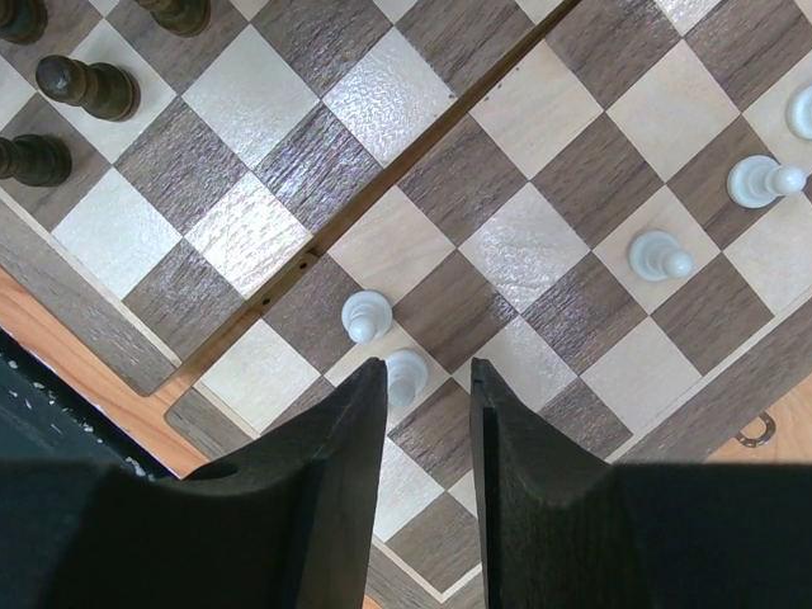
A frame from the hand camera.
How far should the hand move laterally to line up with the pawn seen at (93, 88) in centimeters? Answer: 9.0 centimeters to the left
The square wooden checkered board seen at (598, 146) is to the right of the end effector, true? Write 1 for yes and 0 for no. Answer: 1
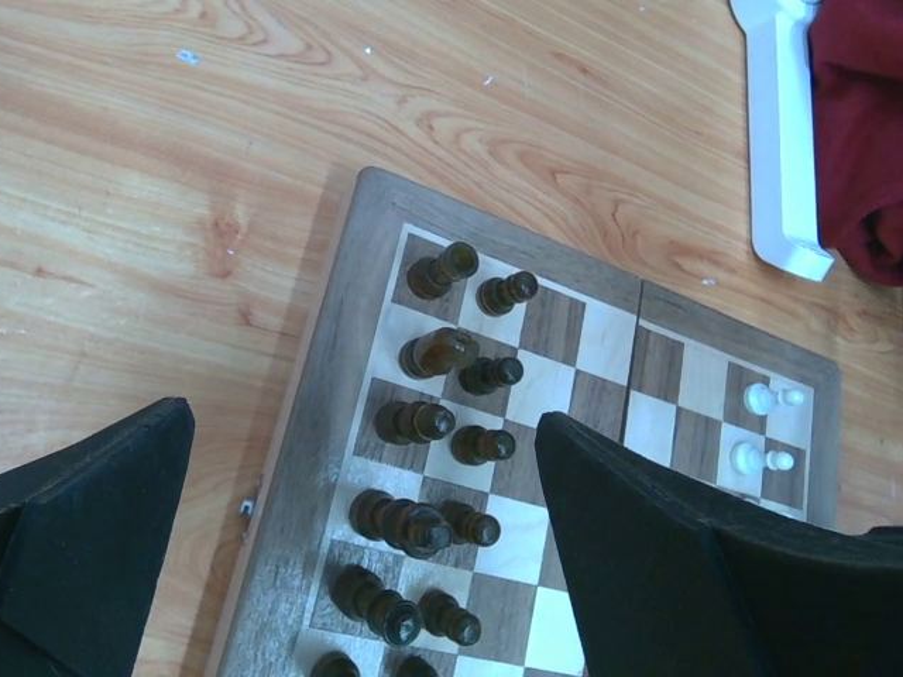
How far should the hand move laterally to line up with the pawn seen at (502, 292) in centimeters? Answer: 5.4 centimeters to the right
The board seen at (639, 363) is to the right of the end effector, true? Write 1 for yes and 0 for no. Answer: 1
